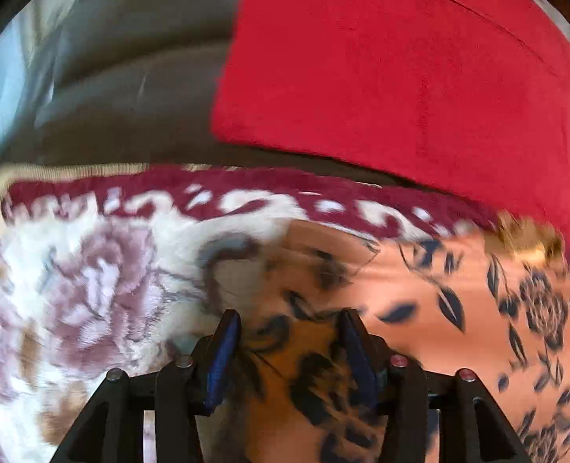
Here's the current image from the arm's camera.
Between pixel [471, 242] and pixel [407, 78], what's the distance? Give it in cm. 20.0 centimetres
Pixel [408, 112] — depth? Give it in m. 0.232 metres
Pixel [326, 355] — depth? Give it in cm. 9.3 centimetres
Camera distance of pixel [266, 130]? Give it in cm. 24.2 centimetres
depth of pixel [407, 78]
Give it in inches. 8.6 inches
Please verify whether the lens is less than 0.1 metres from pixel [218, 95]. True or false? false
